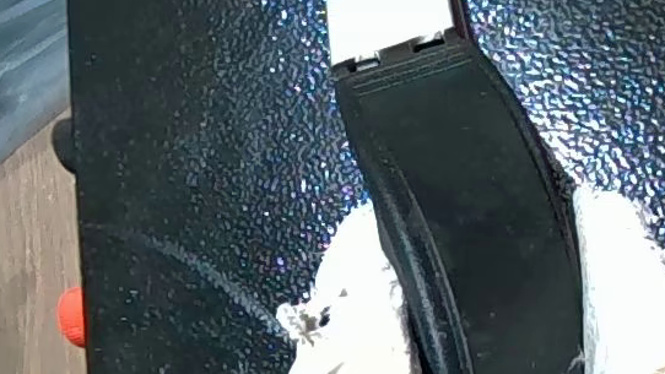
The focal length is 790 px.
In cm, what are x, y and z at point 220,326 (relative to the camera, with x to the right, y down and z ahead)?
(-2.0, 2.5, 14.1)

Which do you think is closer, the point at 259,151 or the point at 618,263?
the point at 618,263

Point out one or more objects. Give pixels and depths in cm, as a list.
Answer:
- black handle [469,183]: 11.6 cm

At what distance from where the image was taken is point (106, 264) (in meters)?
0.153

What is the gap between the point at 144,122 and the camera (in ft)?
0.527

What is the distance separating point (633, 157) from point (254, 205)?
0.220 ft

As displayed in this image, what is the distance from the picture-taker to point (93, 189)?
0.525 ft

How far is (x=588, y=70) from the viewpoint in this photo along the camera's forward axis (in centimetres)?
13.6

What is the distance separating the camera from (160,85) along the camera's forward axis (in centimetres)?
16.2

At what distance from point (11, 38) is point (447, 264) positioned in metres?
0.613

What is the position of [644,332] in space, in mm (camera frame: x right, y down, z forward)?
(37, 17, 89)

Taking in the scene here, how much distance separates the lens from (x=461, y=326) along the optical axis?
0.104m

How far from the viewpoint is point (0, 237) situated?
64.5 cm

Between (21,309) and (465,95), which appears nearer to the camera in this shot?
(465,95)

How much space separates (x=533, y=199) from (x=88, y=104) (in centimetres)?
9.6

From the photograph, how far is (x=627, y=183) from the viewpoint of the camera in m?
0.128

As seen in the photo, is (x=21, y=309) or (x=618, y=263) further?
(x=21, y=309)

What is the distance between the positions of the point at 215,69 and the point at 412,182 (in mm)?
58
